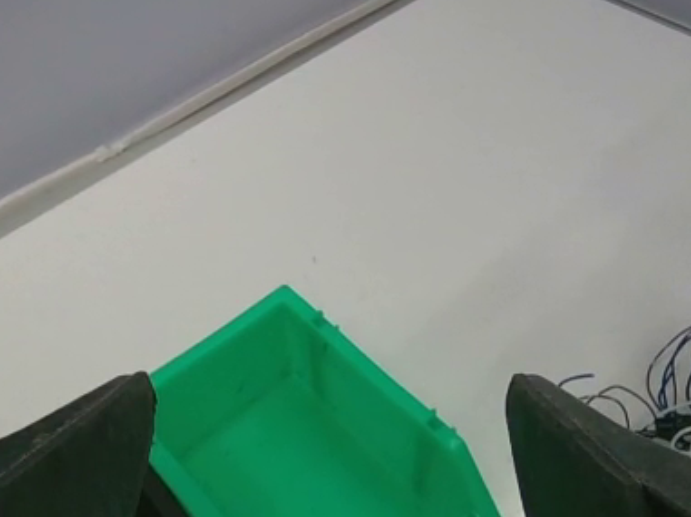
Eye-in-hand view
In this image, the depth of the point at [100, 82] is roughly 24in.
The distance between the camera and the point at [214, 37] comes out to 26in.
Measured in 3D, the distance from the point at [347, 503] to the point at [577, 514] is 12in.
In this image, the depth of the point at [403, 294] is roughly 20in.
